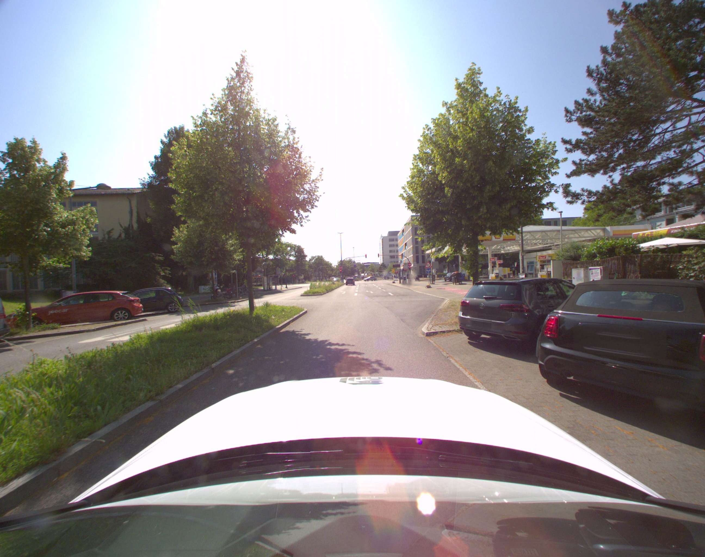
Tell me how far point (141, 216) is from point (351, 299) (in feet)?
102

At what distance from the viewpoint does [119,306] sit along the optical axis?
11561mm

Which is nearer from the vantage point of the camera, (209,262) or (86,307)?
(86,307)

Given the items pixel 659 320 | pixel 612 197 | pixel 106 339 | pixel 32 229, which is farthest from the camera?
pixel 612 197

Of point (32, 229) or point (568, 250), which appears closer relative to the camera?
point (32, 229)

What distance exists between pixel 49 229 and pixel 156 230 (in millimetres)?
23923

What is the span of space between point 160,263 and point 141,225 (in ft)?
17.3

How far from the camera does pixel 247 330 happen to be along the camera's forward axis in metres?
6.83

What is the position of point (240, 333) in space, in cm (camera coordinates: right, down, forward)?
(-295, 141, 667)

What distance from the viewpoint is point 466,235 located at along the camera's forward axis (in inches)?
353

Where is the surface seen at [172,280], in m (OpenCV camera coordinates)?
(-24.05, 0.50, 34.36)

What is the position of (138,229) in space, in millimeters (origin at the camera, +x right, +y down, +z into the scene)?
(-26315, -5655, 31745)

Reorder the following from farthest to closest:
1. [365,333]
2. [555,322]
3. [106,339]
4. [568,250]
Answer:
1. [568,250]
2. [106,339]
3. [365,333]
4. [555,322]

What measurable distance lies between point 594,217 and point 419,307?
8580mm

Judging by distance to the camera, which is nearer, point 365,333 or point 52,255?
point 365,333

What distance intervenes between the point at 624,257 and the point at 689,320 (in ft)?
44.9

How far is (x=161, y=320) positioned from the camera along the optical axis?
11.2 m

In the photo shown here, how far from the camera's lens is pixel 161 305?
1429cm

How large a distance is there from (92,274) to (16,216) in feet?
81.0

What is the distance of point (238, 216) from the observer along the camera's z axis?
8660mm

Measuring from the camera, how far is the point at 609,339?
9.70 feet

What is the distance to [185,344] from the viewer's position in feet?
17.6

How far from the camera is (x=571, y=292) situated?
11.7 ft
